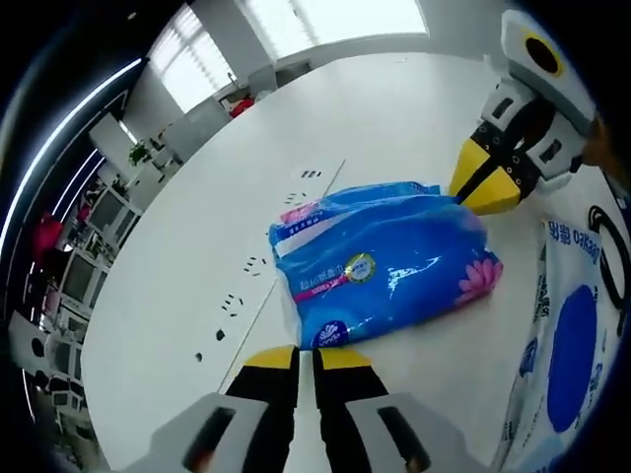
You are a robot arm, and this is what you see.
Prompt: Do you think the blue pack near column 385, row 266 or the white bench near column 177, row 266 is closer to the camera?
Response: the blue pack

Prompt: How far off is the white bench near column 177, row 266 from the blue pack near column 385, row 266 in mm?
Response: 263 millimetres

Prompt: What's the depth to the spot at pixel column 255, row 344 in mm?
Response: 146 millimetres

